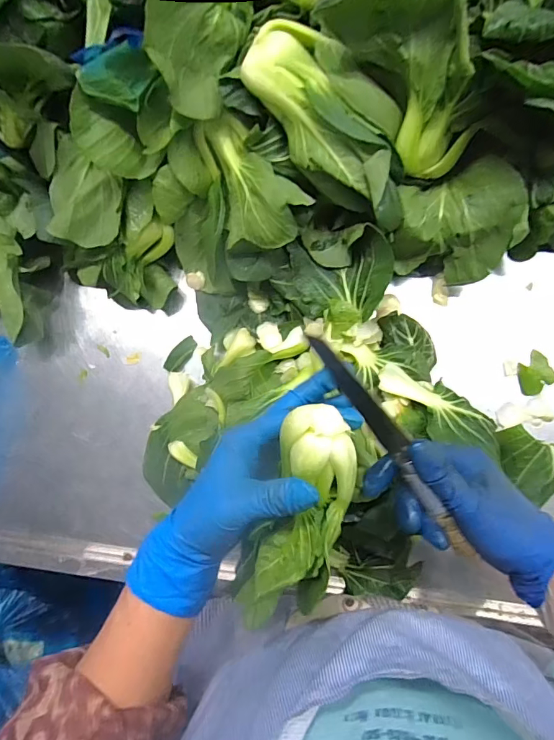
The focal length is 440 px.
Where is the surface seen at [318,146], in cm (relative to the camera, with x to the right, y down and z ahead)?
(3.6, -19.3, 37.9)

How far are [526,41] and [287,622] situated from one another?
50.9cm

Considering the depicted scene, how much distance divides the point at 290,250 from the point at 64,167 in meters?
0.236

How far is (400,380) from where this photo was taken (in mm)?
407

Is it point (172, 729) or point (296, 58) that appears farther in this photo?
point (296, 58)

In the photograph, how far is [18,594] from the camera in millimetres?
1081

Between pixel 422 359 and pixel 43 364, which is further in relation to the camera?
pixel 43 364

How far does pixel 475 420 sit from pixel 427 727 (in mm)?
252

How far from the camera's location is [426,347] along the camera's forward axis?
1.454ft

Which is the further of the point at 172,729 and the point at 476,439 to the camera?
the point at 476,439

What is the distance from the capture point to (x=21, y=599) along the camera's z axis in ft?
3.540

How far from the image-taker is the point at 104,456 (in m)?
0.506

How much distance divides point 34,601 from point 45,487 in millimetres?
789

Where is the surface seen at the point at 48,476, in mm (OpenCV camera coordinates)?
(-263, 123, 506)

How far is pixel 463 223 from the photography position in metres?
0.398

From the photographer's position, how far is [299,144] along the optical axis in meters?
0.381

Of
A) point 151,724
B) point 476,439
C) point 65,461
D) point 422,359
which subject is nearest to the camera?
point 151,724

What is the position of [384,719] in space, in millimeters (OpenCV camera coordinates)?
(52, 170, 214)

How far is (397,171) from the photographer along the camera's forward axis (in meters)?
0.383

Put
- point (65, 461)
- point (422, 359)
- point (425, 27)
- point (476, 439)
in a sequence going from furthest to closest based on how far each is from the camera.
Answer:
1. point (65, 461)
2. point (422, 359)
3. point (476, 439)
4. point (425, 27)

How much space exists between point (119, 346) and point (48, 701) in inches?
13.48

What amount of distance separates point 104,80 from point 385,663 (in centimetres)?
45.2

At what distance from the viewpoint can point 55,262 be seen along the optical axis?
0.518 m
